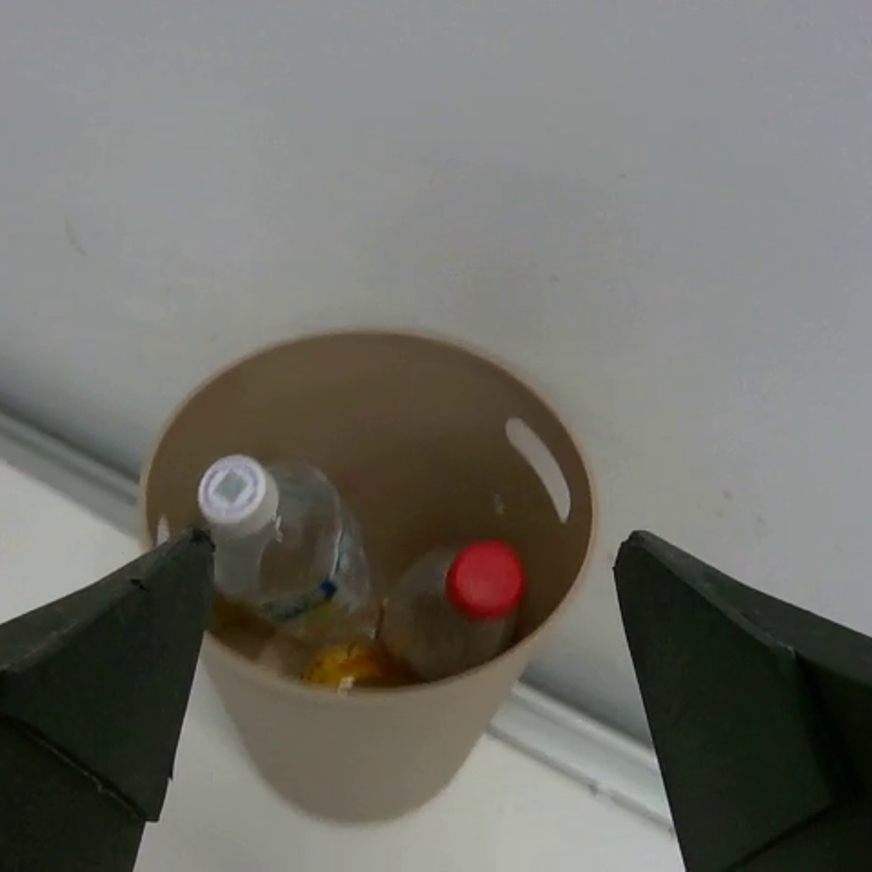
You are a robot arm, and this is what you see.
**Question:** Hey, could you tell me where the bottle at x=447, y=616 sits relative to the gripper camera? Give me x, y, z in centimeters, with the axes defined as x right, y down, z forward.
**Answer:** (0.9, 7.5, 31.2)

